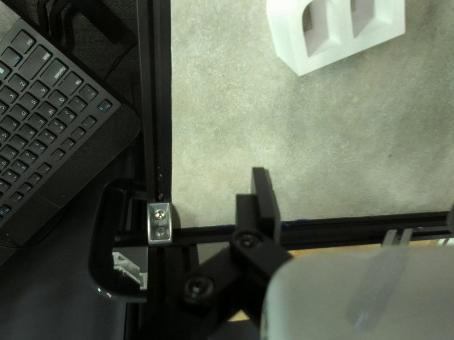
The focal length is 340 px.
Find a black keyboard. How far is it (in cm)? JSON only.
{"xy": [33, 106], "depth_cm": 37.7}
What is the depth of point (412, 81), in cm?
25.4
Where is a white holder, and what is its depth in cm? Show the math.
Position in the image: (323, 30)
Edge pixels: (272, 37), (393, 37)
Span in the image = 393 - 272 = 121 px
True span ≈ 6.8 cm
Distance from the camera = focal length * true span / span in the image = 340 * 6.8 / 121 = 19.1 cm
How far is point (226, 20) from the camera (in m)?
0.207
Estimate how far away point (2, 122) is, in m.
0.382
